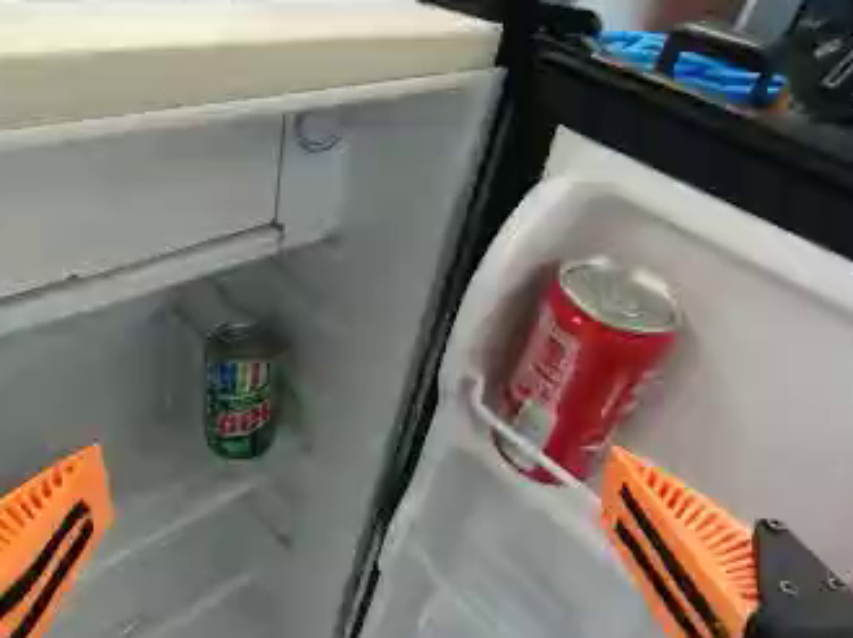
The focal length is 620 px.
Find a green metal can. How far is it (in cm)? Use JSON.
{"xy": [242, 392], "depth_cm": 50.8}
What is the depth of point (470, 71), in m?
0.30
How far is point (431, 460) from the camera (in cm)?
35.9
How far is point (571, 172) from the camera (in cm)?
27.8
